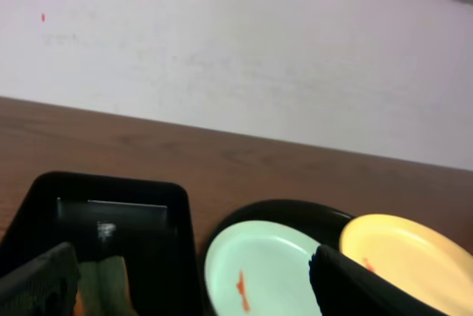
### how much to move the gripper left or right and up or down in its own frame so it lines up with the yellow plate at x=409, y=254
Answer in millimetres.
Right 308 millimetres and down 230 millimetres

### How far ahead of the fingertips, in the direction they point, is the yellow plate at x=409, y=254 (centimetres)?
Approximately 23.3 centimetres

